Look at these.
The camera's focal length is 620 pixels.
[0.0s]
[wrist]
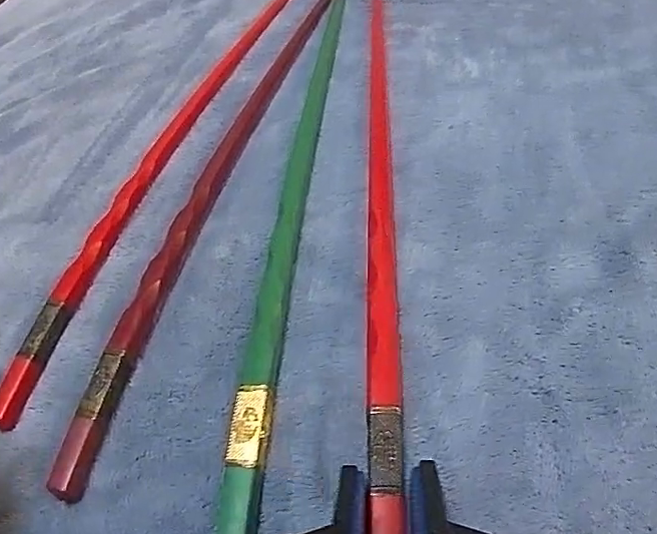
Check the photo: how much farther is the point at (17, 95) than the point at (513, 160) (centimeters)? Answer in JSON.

{"result_cm": 10.3}

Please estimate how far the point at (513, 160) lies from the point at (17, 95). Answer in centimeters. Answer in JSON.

{"result_cm": 24.3}

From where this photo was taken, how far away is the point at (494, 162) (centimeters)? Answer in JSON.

{"result_cm": 17.8}

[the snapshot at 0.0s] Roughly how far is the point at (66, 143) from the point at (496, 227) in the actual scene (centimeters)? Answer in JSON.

{"result_cm": 17.2}

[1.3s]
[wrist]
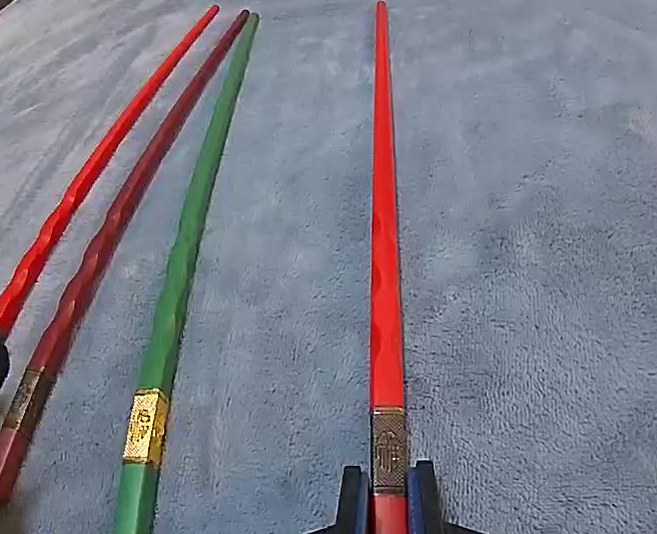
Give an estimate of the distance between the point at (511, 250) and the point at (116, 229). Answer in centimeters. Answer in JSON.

{"result_cm": 12.3}

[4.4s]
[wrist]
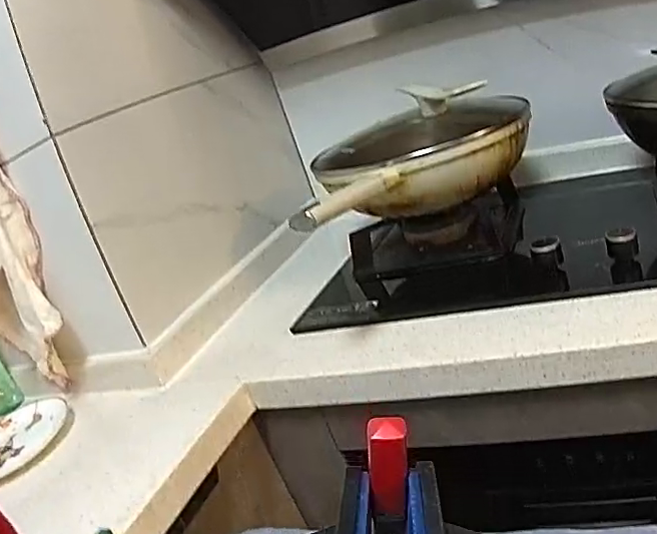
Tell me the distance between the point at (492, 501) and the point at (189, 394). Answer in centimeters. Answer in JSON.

{"result_cm": 39.8}

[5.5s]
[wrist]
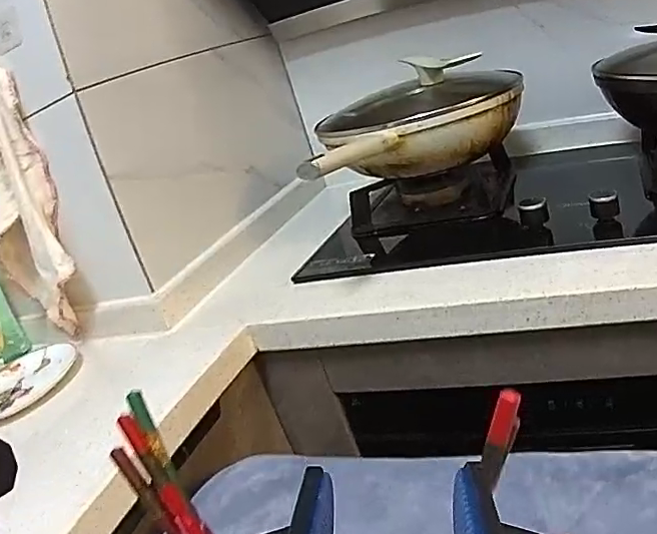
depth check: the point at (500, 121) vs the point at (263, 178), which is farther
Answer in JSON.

{"result": "point at (263, 178)"}

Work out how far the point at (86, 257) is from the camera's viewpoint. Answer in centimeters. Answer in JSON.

{"result_cm": 86.7}

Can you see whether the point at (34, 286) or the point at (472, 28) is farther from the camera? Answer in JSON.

{"result": "point at (472, 28)"}

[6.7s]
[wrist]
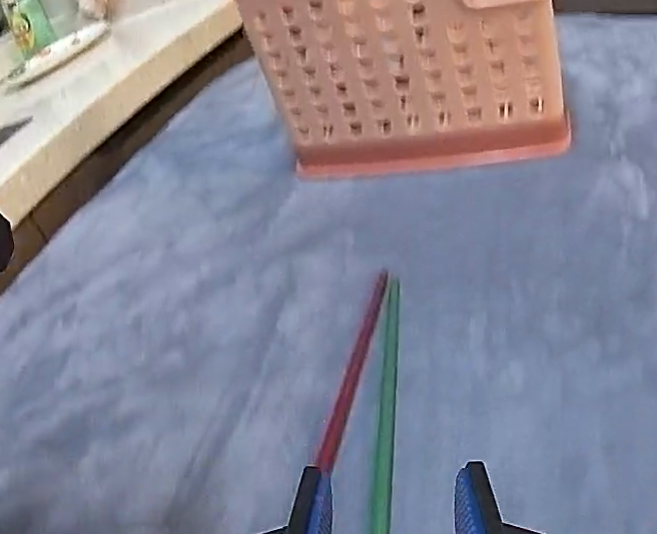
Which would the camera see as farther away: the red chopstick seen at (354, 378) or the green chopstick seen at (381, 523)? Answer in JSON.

{"result": "red chopstick"}

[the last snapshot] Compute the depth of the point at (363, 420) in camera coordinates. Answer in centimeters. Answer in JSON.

{"result_cm": 25.4}

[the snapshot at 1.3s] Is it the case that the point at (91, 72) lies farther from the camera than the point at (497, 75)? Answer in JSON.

{"result": true}

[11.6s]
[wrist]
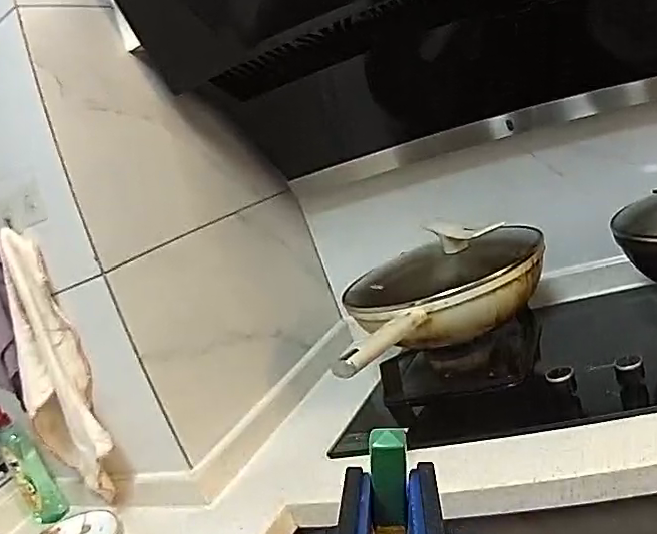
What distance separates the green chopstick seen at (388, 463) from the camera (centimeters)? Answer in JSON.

{"result_cm": 11.7}

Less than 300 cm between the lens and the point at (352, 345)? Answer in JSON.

{"result": true}

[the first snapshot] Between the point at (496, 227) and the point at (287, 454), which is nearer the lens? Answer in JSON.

{"result": "point at (287, 454)"}

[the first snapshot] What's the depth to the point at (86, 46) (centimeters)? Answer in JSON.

{"result_cm": 29.6}

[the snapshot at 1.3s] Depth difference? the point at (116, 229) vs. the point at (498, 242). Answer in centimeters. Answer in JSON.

{"result_cm": 3.6}

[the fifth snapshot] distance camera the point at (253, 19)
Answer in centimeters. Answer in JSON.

{"result_cm": 35.8}

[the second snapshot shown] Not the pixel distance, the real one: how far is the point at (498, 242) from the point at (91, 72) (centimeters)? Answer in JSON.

{"result_cm": 23.1}

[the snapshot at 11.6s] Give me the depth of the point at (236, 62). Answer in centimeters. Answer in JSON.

{"result_cm": 91.5}

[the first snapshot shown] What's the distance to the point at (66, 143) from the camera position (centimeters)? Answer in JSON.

{"result_cm": 23.4}

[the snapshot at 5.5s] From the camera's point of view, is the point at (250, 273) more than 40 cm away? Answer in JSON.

{"result": true}

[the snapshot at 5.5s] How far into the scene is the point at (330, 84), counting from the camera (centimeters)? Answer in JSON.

{"result_cm": 124.2}

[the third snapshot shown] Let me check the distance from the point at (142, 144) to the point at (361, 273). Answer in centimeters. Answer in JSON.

{"result_cm": 36.4}

